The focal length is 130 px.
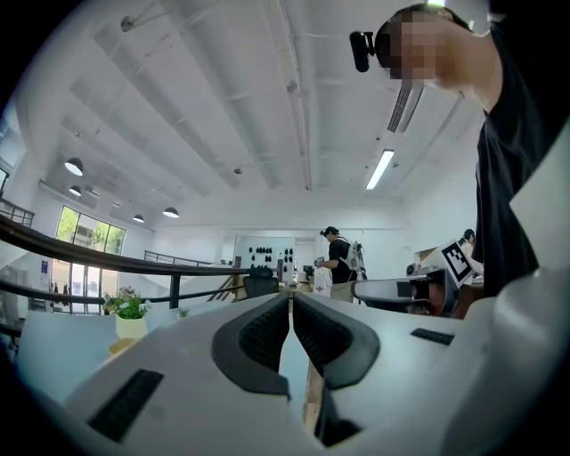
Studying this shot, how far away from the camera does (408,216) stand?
310.1 cm

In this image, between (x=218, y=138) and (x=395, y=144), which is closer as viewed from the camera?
(x=395, y=144)

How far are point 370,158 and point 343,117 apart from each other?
1231 millimetres

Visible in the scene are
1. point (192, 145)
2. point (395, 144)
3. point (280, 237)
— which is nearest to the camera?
point (395, 144)

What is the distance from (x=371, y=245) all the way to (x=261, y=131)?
152.12 inches

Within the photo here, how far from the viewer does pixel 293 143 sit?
2.691m

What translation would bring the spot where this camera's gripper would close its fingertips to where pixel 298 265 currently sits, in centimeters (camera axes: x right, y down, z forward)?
(45.6, 158.9, 544.7)

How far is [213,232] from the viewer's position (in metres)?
4.365

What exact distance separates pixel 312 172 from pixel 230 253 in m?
4.238

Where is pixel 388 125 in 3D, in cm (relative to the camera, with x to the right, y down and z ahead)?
(134.6, -136.5, 128.2)

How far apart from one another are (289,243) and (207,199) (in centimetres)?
366.9

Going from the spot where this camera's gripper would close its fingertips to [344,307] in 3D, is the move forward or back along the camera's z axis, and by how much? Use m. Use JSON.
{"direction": "back", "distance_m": 0.039}

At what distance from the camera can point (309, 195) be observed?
13.219ft

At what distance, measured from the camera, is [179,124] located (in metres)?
2.066

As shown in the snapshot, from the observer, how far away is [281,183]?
418.6 centimetres

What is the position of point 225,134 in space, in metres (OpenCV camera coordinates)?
(-1.395, -2.078, 2.524)

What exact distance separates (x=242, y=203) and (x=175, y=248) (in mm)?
3445

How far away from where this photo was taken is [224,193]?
4610 millimetres

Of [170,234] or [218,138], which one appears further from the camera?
[170,234]

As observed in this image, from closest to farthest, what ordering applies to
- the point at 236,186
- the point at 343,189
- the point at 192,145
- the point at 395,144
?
1. the point at 395,144
2. the point at 192,145
3. the point at 343,189
4. the point at 236,186

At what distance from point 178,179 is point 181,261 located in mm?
2987

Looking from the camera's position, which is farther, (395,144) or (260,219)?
(260,219)

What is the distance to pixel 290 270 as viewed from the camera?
17.189ft

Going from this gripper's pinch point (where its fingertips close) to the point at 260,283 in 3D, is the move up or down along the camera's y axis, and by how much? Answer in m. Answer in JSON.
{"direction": "down", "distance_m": 0.711}

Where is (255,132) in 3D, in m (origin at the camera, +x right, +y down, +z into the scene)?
(-0.695, -2.023, 2.478)

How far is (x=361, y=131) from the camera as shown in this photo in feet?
6.775

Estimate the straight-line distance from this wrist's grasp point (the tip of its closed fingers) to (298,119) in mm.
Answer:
2636
